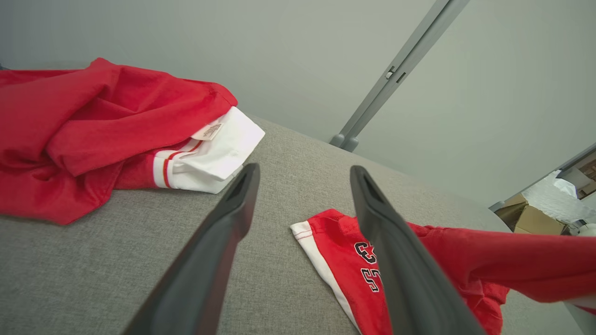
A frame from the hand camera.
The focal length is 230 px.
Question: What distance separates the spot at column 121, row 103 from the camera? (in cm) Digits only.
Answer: 19.6

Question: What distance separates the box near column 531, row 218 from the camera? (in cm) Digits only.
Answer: 99.3

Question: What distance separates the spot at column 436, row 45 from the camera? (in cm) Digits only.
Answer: 52.2

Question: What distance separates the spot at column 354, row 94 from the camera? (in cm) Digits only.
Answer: 59.7

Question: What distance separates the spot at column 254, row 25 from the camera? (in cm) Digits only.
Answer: 46.2

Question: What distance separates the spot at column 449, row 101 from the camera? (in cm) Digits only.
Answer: 61.9

